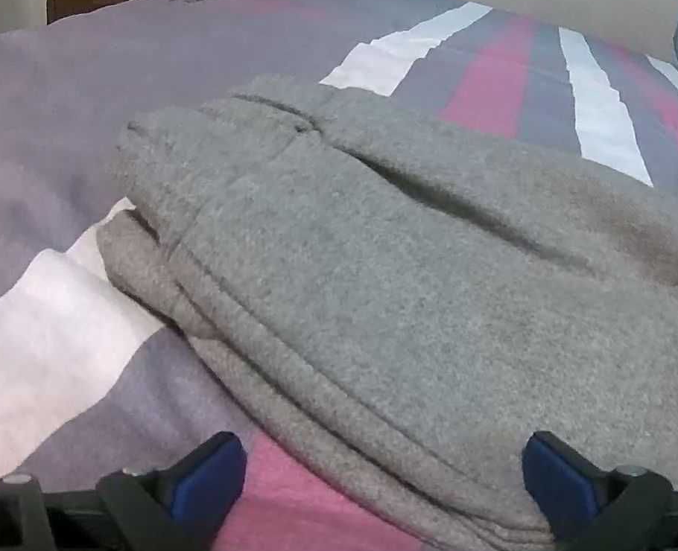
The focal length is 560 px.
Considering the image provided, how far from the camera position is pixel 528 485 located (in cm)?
11.9

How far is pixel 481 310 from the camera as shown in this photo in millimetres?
163

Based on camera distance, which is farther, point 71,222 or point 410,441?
point 71,222

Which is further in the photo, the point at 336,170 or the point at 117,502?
the point at 336,170

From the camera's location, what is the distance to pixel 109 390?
0.141 m

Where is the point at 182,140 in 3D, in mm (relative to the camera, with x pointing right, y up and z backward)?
(-53, 46, -179)

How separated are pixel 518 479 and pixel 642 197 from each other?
0.519ft

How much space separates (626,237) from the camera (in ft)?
0.680

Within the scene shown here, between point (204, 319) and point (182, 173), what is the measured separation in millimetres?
49

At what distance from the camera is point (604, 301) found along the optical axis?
6.92 inches

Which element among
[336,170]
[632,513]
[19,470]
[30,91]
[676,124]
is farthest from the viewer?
[676,124]

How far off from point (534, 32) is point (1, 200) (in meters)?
0.872

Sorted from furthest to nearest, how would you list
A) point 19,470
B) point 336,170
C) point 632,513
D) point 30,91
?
point 30,91
point 336,170
point 19,470
point 632,513

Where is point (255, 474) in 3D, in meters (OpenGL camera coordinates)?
(-0.021, -0.048, -0.129)

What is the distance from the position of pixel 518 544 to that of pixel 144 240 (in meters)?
0.138

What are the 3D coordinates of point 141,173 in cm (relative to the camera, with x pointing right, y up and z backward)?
(-6.4, 3.3, -16.9)

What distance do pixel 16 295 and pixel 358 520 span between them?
13.0 cm

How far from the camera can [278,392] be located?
0.141 meters

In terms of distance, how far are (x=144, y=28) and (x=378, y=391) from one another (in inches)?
17.78

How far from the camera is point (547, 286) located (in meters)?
0.177

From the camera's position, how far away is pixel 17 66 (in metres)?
0.345

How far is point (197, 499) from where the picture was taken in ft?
0.345

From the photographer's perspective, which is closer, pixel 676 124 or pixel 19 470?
pixel 19 470
